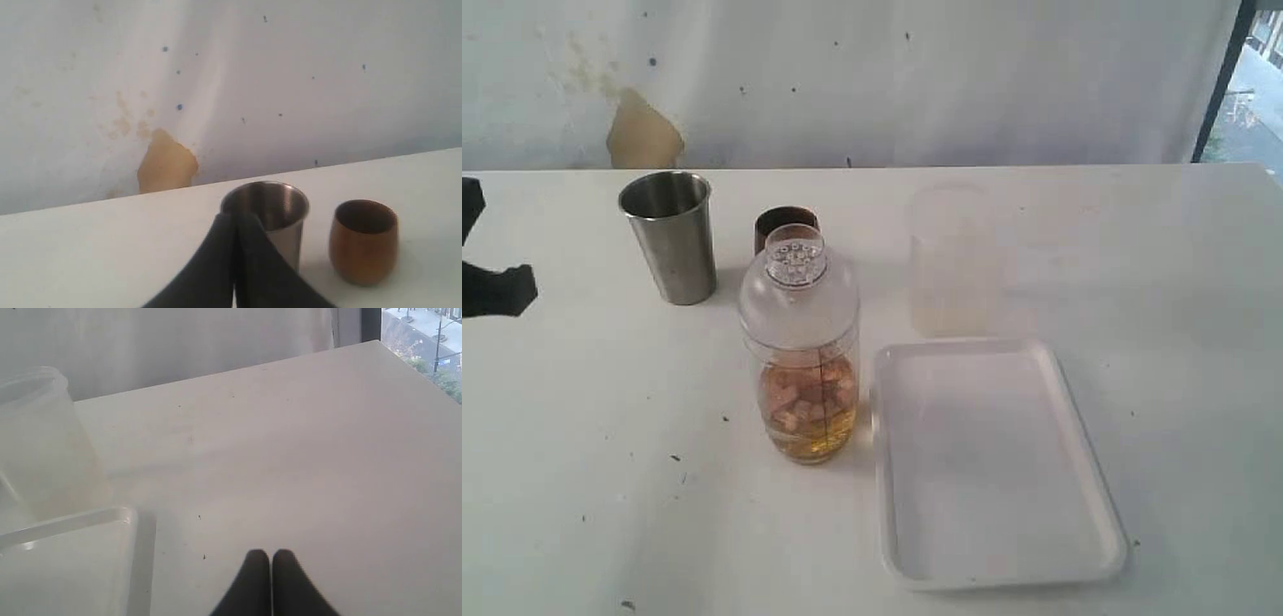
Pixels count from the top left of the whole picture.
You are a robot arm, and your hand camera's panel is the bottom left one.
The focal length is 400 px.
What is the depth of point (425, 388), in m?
0.596
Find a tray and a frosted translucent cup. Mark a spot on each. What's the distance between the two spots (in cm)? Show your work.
Tray: at (65, 551), depth ≈ 40.2 cm
Frosted translucent cup: at (41, 437), depth ≈ 38.7 cm
Offset in the image plane ≈ 11.3 cm
Depth offset = 40.2 − 38.7 = 1.5 cm
Distance = √(offset in the image plane² + depth offset²) = √(11.3² + 1.5²) = 11.4 cm
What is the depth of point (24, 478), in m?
0.395
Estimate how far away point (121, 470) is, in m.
0.521
